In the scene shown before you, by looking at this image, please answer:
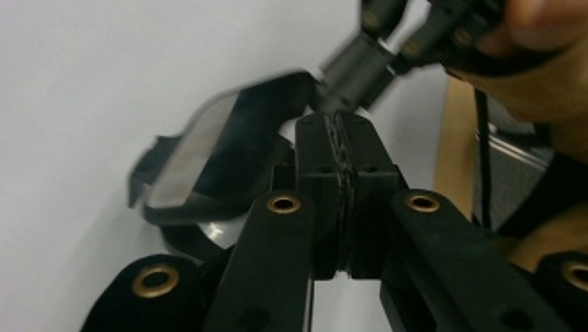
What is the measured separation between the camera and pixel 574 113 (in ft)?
0.785

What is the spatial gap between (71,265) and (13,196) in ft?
0.197

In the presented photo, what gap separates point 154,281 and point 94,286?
0.198 metres

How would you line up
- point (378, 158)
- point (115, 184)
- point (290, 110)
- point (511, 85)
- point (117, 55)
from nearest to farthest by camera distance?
point (378, 158)
point (290, 110)
point (511, 85)
point (115, 184)
point (117, 55)

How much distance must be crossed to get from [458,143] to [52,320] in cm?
33.8

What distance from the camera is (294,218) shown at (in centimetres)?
7.3

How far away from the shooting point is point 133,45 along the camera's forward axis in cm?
32.7

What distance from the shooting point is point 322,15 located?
0.407 metres

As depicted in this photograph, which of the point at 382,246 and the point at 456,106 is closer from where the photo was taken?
the point at 382,246

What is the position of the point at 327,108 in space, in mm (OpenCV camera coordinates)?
(14, -24, 162)

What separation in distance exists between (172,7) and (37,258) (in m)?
0.246

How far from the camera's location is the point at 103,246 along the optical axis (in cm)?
24.1

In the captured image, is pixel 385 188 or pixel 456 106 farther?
pixel 456 106

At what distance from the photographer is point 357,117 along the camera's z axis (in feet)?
0.383

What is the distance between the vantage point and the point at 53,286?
22.4cm

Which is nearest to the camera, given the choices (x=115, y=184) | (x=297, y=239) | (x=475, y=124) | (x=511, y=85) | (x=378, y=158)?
(x=297, y=239)

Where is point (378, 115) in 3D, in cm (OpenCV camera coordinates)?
(7.9, -4.7, 35.2)

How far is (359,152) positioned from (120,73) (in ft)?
0.906

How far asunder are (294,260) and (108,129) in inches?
10.25

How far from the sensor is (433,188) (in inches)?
12.75

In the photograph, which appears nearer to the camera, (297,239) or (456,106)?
(297,239)

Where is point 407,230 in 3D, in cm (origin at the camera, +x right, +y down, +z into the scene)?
(2.0, 1.1, 6.8)

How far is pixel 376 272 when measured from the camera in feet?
0.290
